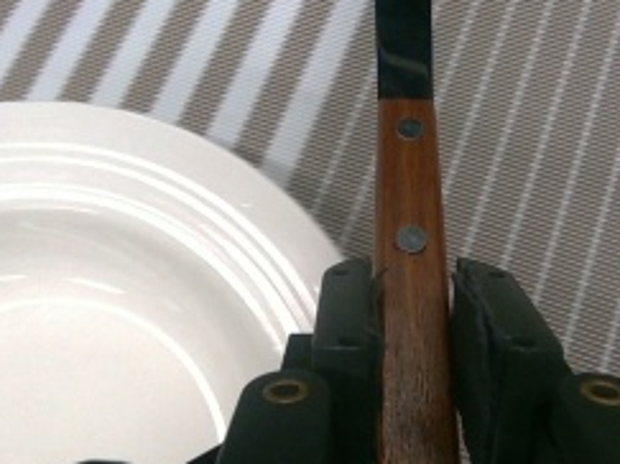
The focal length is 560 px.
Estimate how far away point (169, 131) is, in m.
0.15
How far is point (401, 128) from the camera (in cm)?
11.5
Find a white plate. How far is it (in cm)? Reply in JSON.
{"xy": [77, 266], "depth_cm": 16.3}
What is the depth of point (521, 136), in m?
0.19
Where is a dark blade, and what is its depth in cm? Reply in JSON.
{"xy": [409, 57], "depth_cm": 13.3}
